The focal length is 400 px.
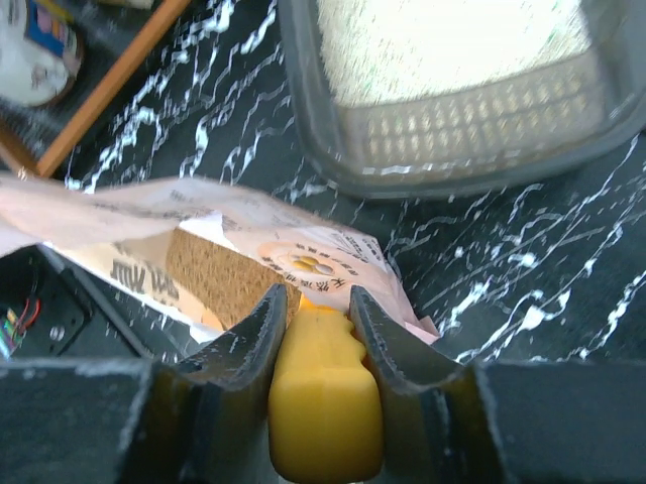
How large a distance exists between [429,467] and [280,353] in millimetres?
50

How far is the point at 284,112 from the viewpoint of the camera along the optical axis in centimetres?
40.7

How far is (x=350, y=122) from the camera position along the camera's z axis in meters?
0.297

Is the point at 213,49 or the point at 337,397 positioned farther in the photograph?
the point at 213,49

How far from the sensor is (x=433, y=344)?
1.133 ft

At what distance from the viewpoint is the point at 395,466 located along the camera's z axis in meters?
0.071

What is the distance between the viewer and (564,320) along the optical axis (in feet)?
1.056

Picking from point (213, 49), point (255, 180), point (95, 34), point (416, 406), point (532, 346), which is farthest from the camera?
point (95, 34)

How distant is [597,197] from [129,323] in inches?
18.48

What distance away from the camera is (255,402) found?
3.07 inches

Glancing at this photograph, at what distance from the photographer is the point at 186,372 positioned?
7.3 centimetres

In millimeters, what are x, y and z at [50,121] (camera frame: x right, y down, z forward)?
(-328, -149, 465)

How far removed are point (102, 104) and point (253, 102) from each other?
6.96 inches

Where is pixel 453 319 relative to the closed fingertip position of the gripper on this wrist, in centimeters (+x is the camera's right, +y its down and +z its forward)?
(11.2, 4.4, 19.4)

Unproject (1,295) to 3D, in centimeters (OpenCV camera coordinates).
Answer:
(-34.6, 5.3, 41.5)

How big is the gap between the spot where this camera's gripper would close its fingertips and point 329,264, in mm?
34

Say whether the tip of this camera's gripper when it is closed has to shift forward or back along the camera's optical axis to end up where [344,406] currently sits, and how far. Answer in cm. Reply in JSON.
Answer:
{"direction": "back", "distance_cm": 7.4}

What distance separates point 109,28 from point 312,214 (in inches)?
13.37

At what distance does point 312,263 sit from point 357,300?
0.053 metres

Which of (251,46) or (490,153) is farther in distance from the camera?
(251,46)

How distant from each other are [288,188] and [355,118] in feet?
0.398

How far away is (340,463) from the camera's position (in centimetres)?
7.3

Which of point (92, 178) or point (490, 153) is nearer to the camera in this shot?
point (490, 153)

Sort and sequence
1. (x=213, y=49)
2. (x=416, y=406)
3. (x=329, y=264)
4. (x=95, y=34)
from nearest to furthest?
(x=416, y=406), (x=329, y=264), (x=213, y=49), (x=95, y=34)

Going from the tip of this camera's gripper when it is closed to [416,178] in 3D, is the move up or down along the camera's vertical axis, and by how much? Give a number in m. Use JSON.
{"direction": "up", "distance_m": 0.068}

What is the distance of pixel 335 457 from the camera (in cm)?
7.3

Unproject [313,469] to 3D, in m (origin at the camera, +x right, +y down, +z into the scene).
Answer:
(-0.003, 0.042, 0.074)
